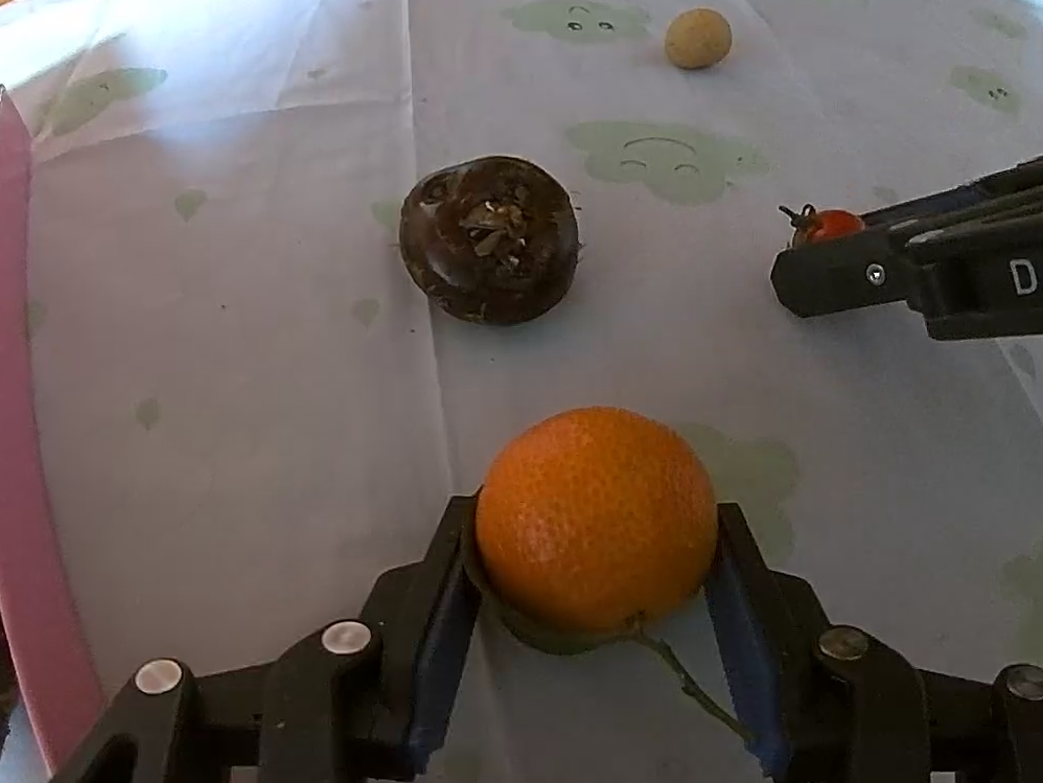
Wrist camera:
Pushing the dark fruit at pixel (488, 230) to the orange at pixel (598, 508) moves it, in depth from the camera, closer
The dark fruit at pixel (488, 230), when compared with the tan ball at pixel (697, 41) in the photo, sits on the left.
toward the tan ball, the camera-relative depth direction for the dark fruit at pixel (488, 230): farther
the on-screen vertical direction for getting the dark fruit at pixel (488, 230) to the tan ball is up
